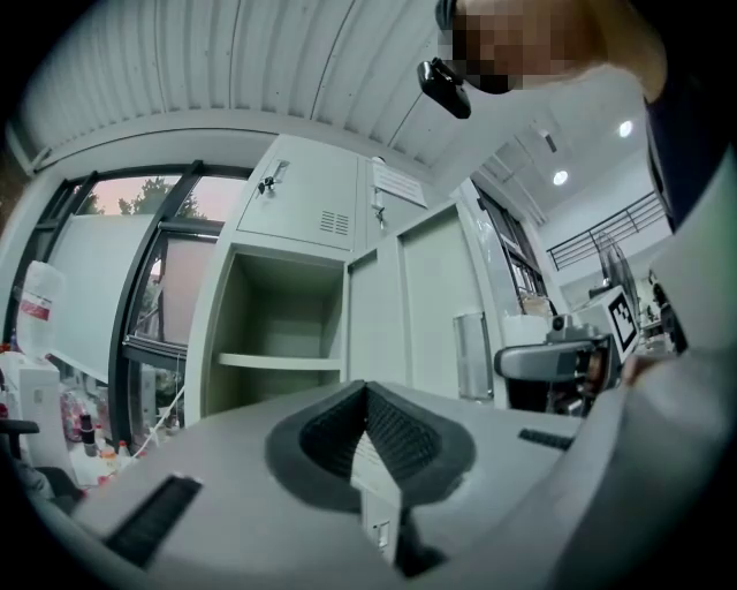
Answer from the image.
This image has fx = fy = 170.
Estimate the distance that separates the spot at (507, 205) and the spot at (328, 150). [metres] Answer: 5.504m
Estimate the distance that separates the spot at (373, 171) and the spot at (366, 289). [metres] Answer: 0.473m
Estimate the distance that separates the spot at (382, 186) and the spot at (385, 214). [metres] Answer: 0.130m
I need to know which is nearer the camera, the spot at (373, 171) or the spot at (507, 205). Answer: the spot at (373, 171)
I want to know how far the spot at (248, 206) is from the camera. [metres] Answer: 0.316m
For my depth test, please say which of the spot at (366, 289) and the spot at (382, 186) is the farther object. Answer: the spot at (382, 186)
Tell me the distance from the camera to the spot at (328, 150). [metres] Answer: 0.481m
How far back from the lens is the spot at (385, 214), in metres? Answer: 0.474m
